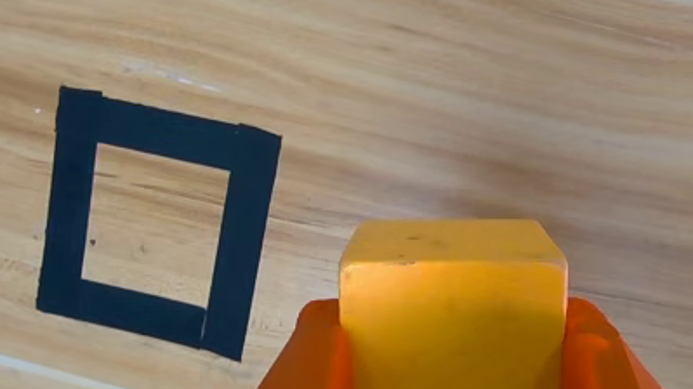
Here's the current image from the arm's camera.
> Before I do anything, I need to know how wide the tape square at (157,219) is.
0.101m.
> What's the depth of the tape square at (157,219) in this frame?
0.300m.
